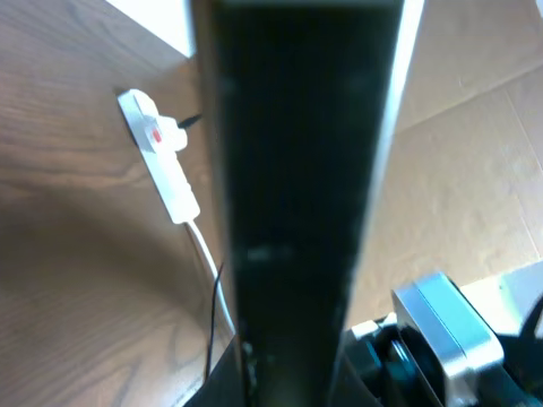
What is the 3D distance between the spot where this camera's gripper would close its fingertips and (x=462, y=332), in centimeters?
7.3

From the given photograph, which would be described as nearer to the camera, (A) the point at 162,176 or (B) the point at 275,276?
(B) the point at 275,276

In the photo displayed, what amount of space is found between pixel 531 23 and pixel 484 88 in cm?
16.0

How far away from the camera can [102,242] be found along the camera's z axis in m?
0.393

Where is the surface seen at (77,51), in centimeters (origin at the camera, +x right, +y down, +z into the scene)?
(-25.9, -20.4, 49.9)

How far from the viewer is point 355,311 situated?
938mm

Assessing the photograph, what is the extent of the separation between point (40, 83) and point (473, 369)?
466 millimetres

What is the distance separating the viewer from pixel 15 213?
1.020ft

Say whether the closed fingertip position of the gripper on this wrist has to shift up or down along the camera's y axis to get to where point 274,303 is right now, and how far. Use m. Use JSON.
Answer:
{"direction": "up", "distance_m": 0.019}

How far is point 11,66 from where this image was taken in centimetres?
37.6

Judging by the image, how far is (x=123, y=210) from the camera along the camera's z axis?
1.477ft

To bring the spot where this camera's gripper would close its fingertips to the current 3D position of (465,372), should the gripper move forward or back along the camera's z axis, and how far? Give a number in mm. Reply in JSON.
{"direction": "forward", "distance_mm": 34}

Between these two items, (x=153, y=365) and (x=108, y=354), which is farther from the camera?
(x=153, y=365)

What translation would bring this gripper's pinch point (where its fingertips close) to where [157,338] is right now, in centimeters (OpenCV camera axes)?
(-12.8, 11.6, 31.5)

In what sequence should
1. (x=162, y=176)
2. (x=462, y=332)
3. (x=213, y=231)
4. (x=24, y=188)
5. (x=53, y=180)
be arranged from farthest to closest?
(x=213, y=231), (x=162, y=176), (x=53, y=180), (x=24, y=188), (x=462, y=332)

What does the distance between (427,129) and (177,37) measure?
0.624 meters

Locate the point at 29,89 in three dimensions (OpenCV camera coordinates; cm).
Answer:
(-24.8, -11.7, 38.5)

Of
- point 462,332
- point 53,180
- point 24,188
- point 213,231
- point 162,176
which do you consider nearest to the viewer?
point 462,332

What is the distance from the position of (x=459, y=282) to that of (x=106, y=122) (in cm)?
82.1

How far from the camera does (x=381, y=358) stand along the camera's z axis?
18.1 centimetres

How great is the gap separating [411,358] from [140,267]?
34.3 centimetres

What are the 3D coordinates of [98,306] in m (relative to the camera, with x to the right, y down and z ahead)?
(-0.162, 0.097, 0.351)

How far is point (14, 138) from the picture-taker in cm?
34.2

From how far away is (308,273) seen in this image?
0.051 metres

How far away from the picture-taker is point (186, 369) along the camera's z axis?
0.432 metres

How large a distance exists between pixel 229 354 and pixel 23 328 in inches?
10.98

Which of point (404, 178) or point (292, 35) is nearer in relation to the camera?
point (292, 35)
